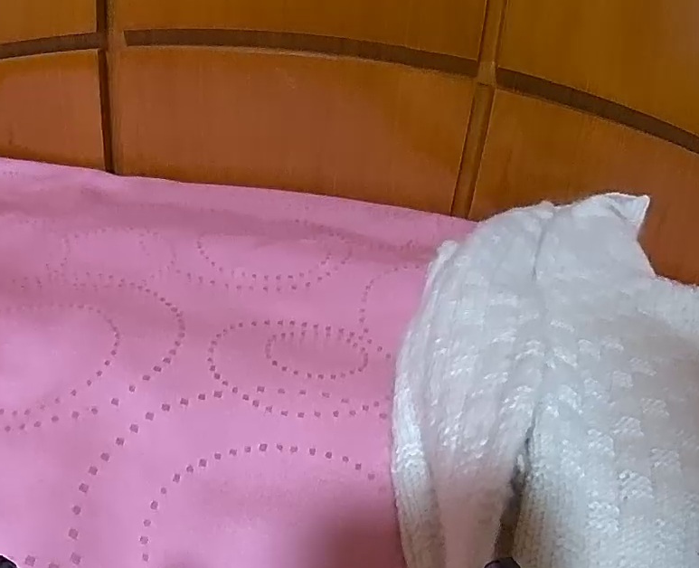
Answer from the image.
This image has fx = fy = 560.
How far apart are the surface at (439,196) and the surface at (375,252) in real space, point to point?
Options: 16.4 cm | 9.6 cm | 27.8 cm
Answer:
16.4 cm
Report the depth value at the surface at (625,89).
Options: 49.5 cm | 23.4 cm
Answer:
49.5 cm
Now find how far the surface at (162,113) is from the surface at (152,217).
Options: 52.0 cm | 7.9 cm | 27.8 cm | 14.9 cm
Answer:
14.9 cm
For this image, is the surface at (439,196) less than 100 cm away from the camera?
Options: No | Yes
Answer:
Yes
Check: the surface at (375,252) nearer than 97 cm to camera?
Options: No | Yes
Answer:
Yes
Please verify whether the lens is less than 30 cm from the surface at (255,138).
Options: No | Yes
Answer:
No
